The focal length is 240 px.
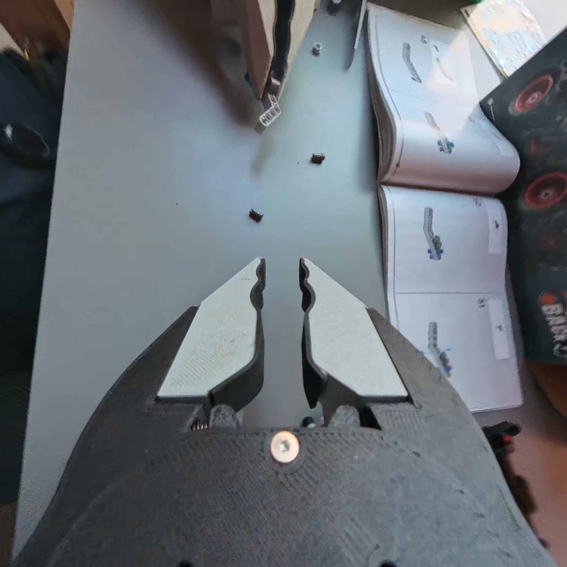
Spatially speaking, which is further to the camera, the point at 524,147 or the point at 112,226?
the point at 524,147

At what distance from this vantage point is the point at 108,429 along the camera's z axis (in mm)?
56

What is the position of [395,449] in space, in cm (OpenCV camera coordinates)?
(2.3, 3.5, 5.0)

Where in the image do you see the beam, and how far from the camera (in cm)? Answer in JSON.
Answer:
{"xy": [270, 113], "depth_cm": 16.7}

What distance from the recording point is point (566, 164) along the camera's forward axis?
18.6 cm

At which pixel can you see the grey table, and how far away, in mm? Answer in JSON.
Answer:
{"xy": [153, 184], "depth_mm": 167}

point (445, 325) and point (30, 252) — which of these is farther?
point (30, 252)

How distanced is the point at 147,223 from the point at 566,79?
1.095ft

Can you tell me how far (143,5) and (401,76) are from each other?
223mm

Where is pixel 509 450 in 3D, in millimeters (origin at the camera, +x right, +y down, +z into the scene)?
(170, 126, 178)

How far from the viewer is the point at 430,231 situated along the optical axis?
0.205 metres

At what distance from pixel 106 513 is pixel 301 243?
16.7cm

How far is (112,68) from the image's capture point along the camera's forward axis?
0.565ft

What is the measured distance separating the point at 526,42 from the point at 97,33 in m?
0.453

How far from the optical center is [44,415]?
0.135 metres

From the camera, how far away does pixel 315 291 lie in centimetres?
10.4

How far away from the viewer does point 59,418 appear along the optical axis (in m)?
0.136

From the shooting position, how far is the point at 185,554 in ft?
0.122

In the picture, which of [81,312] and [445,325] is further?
[445,325]
